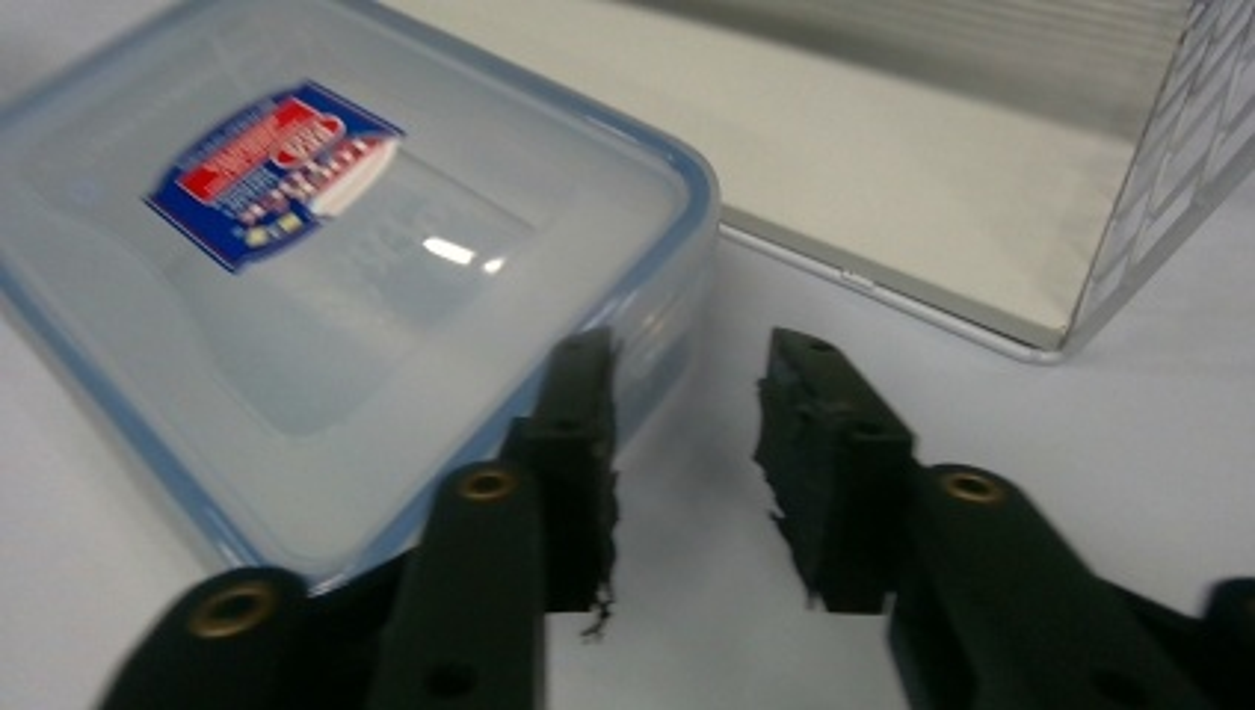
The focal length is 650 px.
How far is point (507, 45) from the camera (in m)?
0.259
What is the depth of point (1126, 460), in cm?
16.3
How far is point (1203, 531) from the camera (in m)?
0.153
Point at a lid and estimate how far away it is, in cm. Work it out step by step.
Location: (324, 211)
Endpoints: (116, 419), (475, 50)
Apparent size = √((475 - 116)² + (419 - 50)²) = 515 px
Real size ≈ 11.8 cm
Depth = focal length · real size / apparent size = 650 · 11.8 / 515 = 14.9 cm
